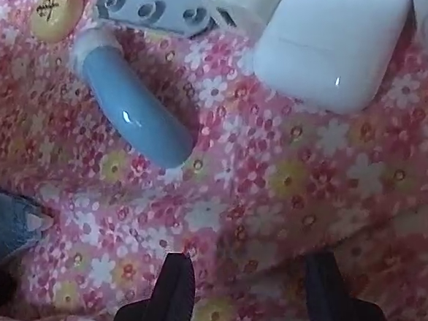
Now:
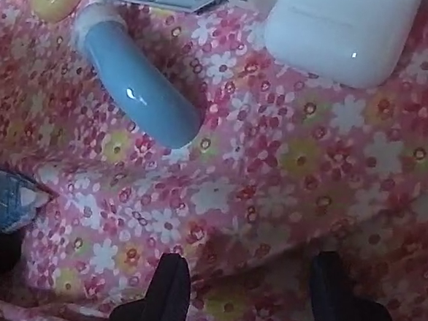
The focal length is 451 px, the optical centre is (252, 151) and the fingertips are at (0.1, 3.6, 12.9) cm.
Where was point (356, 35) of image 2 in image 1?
[339, 63]
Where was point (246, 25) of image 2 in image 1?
[236, 51]
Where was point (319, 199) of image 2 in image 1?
[305, 217]
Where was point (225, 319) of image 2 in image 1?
out of view
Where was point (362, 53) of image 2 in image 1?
[345, 80]
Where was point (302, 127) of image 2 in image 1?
[288, 149]
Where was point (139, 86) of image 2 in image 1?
[135, 109]
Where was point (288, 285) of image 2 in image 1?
[271, 294]
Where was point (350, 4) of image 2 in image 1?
[334, 33]
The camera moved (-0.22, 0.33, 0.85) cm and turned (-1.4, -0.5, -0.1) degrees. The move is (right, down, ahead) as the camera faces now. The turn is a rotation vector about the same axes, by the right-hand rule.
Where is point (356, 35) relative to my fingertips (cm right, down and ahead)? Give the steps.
In image 1: (339, 63)
Lens distortion: too large to triangulate
Depth ≈ 12.2 cm
Right of the camera ≈ 3.0 cm
Down from the camera ≈ -3.3 cm
Offset = (right, down, depth) − fingertips = (3.0, -3.3, 12.2) − (0.1, 3.6, 12.9) = (2.9, -6.9, -0.7) cm
Would closing now pinch that exact spot? no
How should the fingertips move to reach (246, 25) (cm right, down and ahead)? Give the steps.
In image 1: (236, 51)
Lens distortion: too large to triangulate
Depth ≈ 15.7 cm
Right of the camera = (x − centre x) × depth ÷ focal length = (246 − 252) × 15.7 ÷ 451 = -0.2 cm
Down from the camera = (y − centre y) × depth ÷ focal length = (25 − 151) × 15.7 ÷ 451 = -4.4 cm
Offset = (right, down, depth) − fingertips = (-0.2, -4.4, 15.7) − (0.1, 3.6, 12.9) = (-0.3, -8.0, 2.8) cm
Would closing now pinch that exact spot? no
